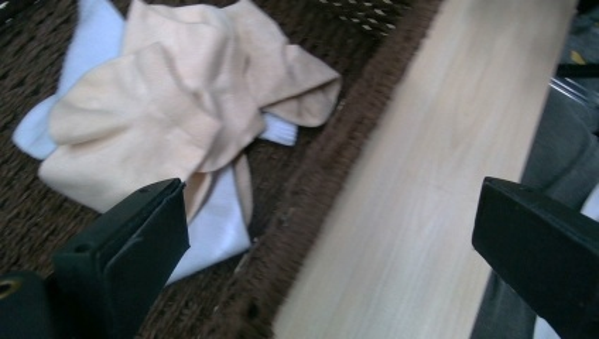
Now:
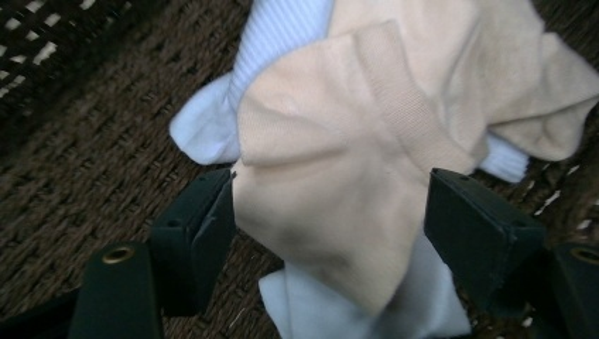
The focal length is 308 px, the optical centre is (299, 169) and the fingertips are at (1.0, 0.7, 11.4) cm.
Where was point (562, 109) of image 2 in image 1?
[308, 91]
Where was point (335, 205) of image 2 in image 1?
[127, 164]
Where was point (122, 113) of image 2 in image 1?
out of view
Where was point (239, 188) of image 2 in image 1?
[55, 162]
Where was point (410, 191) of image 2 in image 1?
[186, 150]
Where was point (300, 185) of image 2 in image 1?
[101, 154]
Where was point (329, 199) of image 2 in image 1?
[121, 160]
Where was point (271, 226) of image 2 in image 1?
[81, 185]
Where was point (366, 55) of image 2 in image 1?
[142, 65]
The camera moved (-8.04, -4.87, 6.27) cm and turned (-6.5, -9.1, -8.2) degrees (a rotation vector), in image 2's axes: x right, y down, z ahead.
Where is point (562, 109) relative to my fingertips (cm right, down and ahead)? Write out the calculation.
Same point in image 1: (308, 91)
Lens distortion: small
Without the rotation = (308, 91) rotated by (6.5, 9.1, 8.2) degrees = (373, 56)
Shift in x = 373 - 562 = -189 px
Pixels from centre = 373 - 299 = 74 px
Depth = (focal length × move right - pixels from centre × move ahead) / shift = (308 × (-8.04) - 74 × 6.27) / (-189) = (-2476.32 - 463.98) / (-189) = -2940.3 / (-189) = 15.6 cm
Right of the camera ≈ 13.5 cm
Down from the camera ≈ -3.1 cm
From the fingertips = (right, down, depth) - fingertips = (13.5, -3.1, 15.6) - (1.0, 0.7, 11.4) = (12.5, -3.8, 4.2) cm
Between the fingers? no
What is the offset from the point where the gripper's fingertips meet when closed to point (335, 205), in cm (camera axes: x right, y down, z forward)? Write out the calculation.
Same point in image 1: (127, 164)
Lens distortion: small
Without the rotation = (127, 164) rotated by (6.5, 9.1, 8.2) degrees = (189, 111)
Shift in x = 189 - 335 = -146 px
Pixels from centre = 189 - 299 = -110 px
Depth = (focal length × move right - pixels from centre × move ahead) / shift = (308 × (-8.04) - (-110) × 6.27) / (-146) = (-2476.32 - (-689.7)) / (-146) = -1786.62 / (-146) = 12.2 cm
Right of the camera = (x - centre x) × depth / focal length = (335 - 299) × 12.2 / 308 = 1.4 cm
Down from the camera = (y - centre y) × depth / focal length = (205 - 169) × 12.2 / 308 = 1.4 cm
From the fingertips = (right, down, depth) - fingertips = (1.4, 1.4, 12.2) - (1.0, 0.7, 11.4) = (0.4, 0.7, 0.8) cm
Between the fingers? maybe
